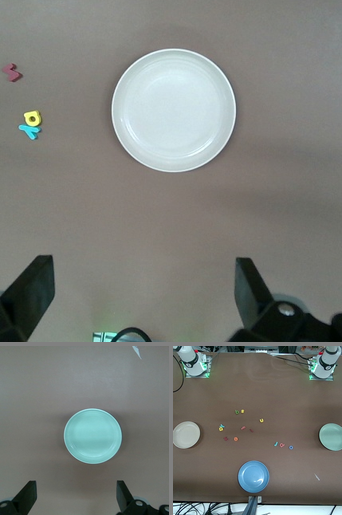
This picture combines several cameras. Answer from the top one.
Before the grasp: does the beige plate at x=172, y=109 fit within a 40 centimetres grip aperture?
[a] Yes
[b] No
a

